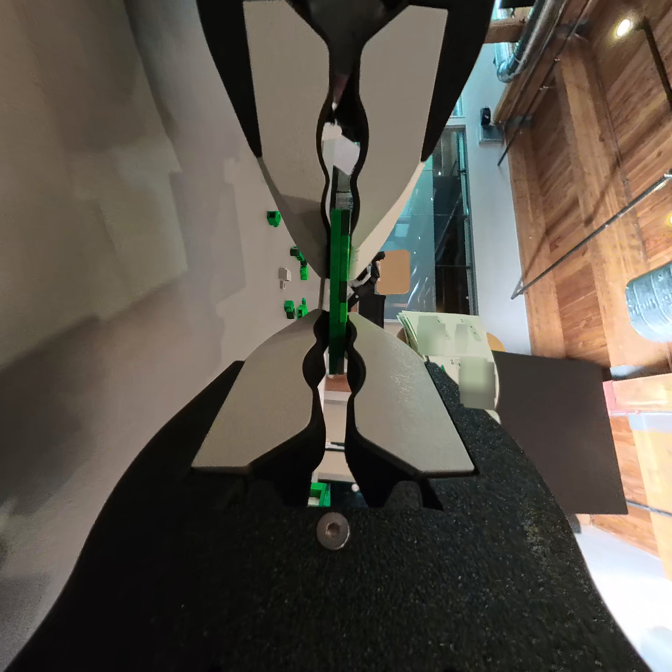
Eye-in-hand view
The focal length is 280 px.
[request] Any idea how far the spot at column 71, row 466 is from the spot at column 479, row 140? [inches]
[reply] around 250.1 in
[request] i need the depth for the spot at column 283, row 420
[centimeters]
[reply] around 7.4 cm
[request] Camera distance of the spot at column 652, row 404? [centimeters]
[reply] around 202.7 cm
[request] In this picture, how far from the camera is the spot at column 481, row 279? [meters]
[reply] around 4.221 m
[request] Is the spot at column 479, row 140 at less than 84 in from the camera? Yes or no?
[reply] no
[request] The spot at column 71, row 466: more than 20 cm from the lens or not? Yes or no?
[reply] no
